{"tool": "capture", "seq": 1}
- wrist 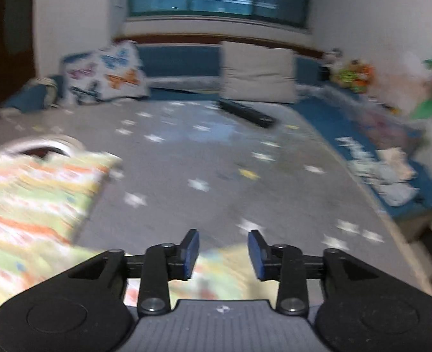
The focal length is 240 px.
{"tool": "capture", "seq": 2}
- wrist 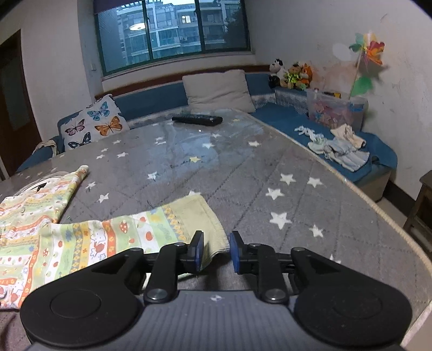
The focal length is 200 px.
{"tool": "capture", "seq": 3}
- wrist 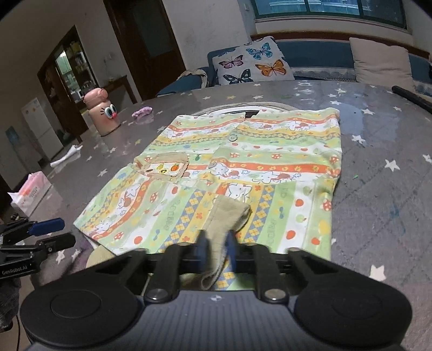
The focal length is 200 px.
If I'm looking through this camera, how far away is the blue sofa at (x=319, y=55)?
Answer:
126.7 cm
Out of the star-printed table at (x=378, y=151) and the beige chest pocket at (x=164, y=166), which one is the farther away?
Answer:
The beige chest pocket
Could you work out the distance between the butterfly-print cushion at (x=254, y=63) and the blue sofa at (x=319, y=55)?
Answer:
59.2 cm
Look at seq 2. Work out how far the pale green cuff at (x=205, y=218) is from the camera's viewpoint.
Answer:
19.6 cm
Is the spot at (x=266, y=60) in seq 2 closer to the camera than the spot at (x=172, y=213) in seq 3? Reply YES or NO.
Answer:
NO
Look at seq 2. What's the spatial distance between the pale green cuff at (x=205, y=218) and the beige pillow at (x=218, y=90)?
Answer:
171.8 cm
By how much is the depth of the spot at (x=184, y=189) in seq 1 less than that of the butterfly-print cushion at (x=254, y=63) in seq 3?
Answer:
105.8 cm
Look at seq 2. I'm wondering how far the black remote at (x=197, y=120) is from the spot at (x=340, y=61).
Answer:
139.3 cm
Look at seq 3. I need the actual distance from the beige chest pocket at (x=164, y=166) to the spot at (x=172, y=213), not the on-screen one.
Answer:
12.6 cm
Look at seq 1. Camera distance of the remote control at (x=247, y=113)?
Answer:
50.9 cm
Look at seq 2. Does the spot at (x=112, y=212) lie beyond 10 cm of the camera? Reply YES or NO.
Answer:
YES
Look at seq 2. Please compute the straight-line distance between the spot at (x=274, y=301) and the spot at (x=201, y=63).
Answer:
266.0 cm
